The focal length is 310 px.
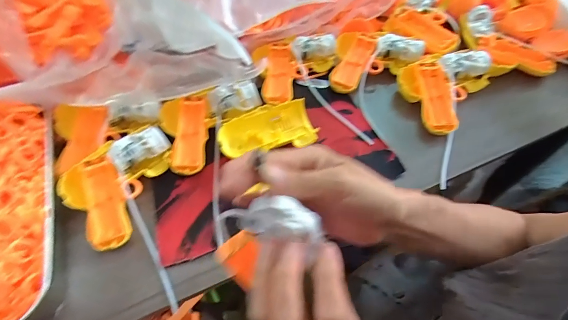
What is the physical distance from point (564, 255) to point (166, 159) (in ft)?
1.344

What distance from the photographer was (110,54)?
413mm

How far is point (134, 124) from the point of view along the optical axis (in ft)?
1.490

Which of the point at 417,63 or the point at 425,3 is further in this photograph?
the point at 425,3

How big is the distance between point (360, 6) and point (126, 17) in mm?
366

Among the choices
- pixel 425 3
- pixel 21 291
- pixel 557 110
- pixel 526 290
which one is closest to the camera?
pixel 526 290

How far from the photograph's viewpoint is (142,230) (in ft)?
1.227

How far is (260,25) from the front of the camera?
492mm

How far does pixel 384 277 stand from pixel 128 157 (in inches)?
13.95

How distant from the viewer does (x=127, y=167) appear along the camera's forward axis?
0.400m

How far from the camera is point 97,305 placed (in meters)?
0.345

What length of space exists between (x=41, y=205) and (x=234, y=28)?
0.341 metres

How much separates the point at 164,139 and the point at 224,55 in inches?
5.59

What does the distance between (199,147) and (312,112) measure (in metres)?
0.172

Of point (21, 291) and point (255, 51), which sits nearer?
point (21, 291)

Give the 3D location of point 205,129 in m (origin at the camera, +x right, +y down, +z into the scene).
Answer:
(-0.111, -0.043, 0.439)

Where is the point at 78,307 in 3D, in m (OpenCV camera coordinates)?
(-0.227, 0.162, 0.345)

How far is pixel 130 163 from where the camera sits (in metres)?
0.400

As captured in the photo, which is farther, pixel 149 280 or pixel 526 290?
pixel 149 280

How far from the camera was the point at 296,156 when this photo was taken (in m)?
0.233

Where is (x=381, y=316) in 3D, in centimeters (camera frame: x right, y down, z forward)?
(10.5, 16.8, 33.6)

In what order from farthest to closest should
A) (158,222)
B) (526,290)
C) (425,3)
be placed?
(425,3), (158,222), (526,290)

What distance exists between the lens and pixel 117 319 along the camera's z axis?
334mm
